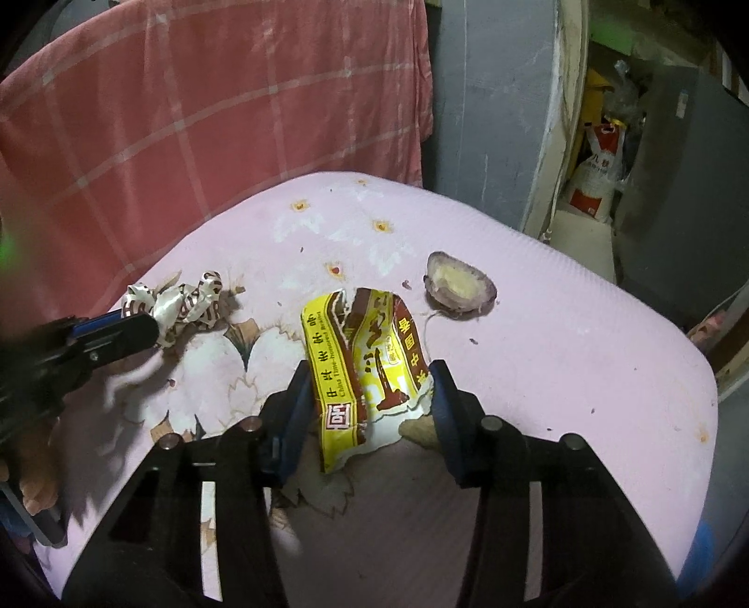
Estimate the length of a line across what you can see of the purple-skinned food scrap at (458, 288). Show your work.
Actual span ≈ 4.3 cm
Edges: (425, 272), (493, 305)
Span in the image = sqrt((493 - 425)^2 + (305 - 272)^2) = 76 px
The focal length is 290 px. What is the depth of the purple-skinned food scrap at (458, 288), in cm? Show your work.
Depth = focal length * actual span / span in the image = 290 * 4.3 / 76 = 16.4 cm
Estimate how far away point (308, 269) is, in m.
0.176
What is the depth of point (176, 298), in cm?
12.6
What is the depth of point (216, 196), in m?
0.248
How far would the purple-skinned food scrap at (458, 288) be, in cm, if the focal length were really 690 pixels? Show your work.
Depth = focal length * actual span / span in the image = 690 * 4.3 / 76 = 39.0 cm
